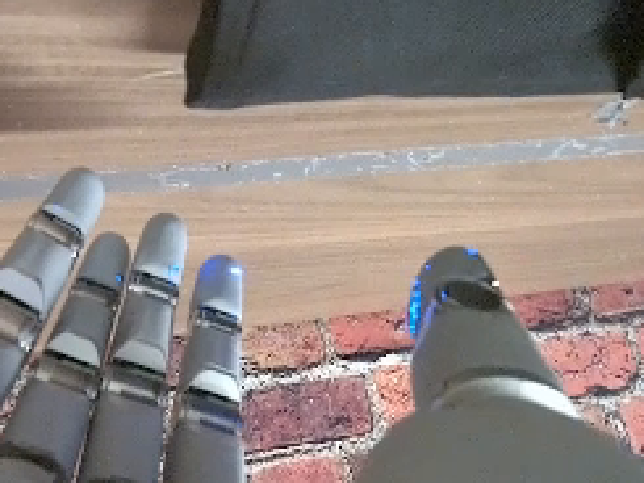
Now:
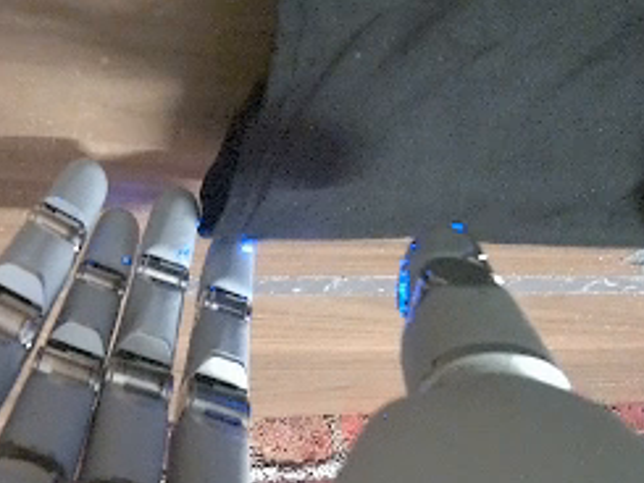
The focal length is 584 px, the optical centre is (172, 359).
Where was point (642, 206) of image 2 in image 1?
[603, 46]
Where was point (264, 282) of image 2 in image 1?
[245, 167]
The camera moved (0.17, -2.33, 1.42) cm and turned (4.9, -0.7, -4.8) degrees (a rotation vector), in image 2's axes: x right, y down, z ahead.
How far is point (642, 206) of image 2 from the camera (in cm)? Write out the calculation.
Match in image 1: (603, 46)
Lens distortion: small, but non-square pixels can throw off triangulation
Depth by eye ≈ 20.2 cm
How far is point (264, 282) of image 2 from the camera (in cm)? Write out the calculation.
Match in image 1: (245, 167)
Lens distortion: small, but non-square pixels can throw off triangulation
Depth by eye ≈ 26.0 cm
